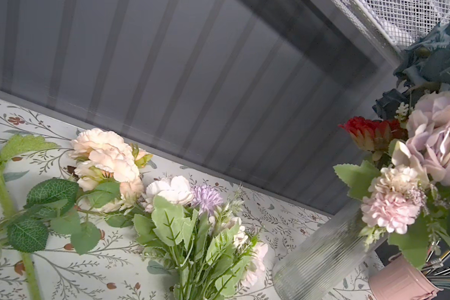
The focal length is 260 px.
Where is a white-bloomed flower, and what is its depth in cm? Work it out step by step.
Pixel: (172, 189)
Edge pixels: (144, 198), (190, 187)
Size in pixels = √((190 − 144)² + (198 − 187)²) = 47 px
Real size ≈ 5.4 cm
Depth = focal length × real size / size in pixels = 260 × 5.4 / 47 = 29.9 cm
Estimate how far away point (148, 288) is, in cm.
30.1
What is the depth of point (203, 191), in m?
0.346
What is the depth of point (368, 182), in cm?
25.5
